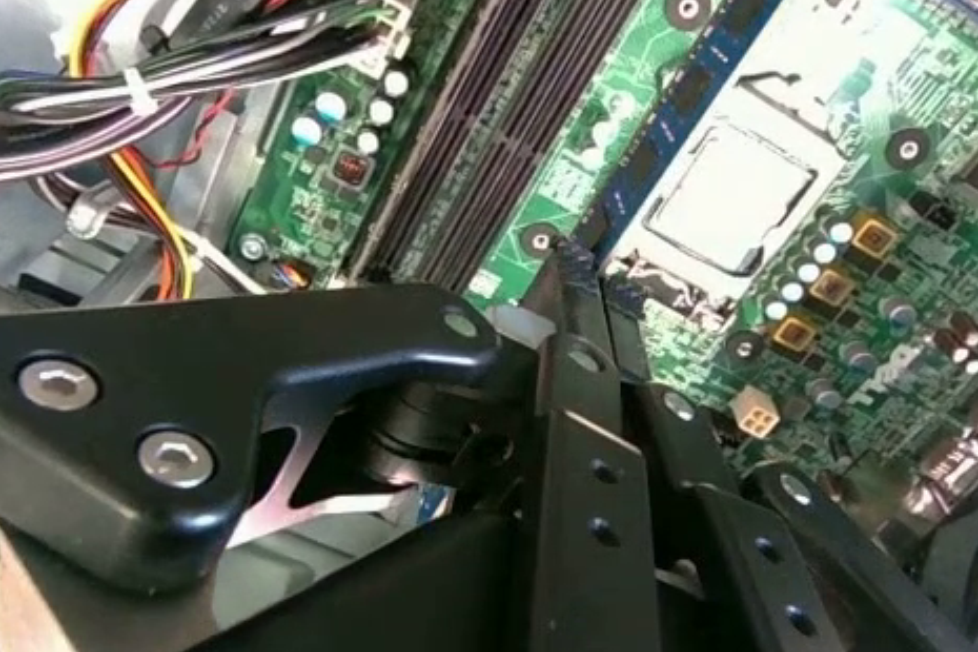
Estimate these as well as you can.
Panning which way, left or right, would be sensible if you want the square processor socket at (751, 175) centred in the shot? Right.
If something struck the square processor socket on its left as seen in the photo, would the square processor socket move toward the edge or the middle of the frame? The edge.
